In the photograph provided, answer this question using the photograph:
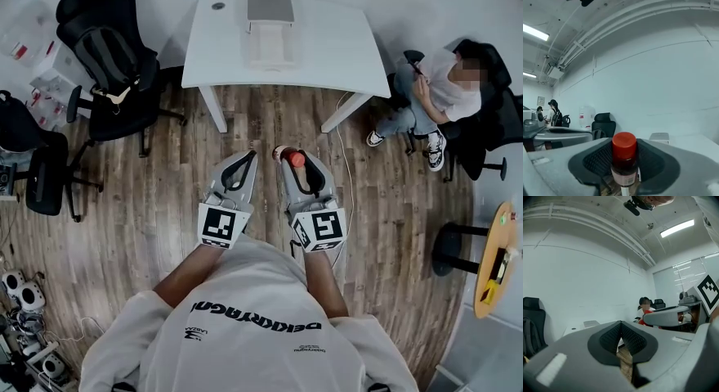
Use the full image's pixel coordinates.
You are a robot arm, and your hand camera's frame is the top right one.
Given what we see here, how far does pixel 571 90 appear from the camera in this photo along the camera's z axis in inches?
88.53

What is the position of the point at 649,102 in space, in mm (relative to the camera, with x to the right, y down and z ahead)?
(394, 62, 1000)

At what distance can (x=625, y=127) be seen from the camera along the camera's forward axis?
1.118 metres

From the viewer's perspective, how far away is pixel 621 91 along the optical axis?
1.266 meters

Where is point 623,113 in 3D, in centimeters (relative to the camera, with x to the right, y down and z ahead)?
(4.6, 25.2, 117.1)

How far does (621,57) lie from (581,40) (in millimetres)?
1047

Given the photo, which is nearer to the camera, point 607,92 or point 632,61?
point 632,61

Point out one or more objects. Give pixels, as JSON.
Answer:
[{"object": "red-capped small bottle", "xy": [625, 161]}]

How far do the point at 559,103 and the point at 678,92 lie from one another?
159.27 inches

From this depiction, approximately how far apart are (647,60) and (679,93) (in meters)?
0.706

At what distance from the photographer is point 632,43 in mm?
1313

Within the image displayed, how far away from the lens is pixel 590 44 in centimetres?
150.9

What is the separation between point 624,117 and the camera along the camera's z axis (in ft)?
3.794

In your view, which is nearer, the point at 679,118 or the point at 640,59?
the point at 679,118

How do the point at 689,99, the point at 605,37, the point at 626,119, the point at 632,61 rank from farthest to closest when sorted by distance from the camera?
1. the point at 605,37
2. the point at 632,61
3. the point at 626,119
4. the point at 689,99

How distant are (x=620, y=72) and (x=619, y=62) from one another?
226 millimetres

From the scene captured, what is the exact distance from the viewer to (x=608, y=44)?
1.702m

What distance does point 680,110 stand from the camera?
2.534 ft
